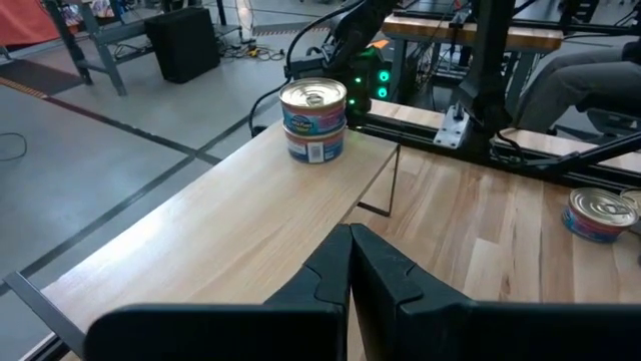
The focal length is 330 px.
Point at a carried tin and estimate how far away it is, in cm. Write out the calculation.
Position in the image: (312, 96)
Edge pixels: (282, 107), (345, 107)
Size in pixels = 345 - 282 = 63 px
True size ~ 7.4 cm
Distance = focal length * true size / size in pixels = 330 * 7.4 / 63 = 38.8 cm
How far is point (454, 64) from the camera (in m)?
2.560
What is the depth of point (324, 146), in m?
0.413
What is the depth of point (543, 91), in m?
1.826
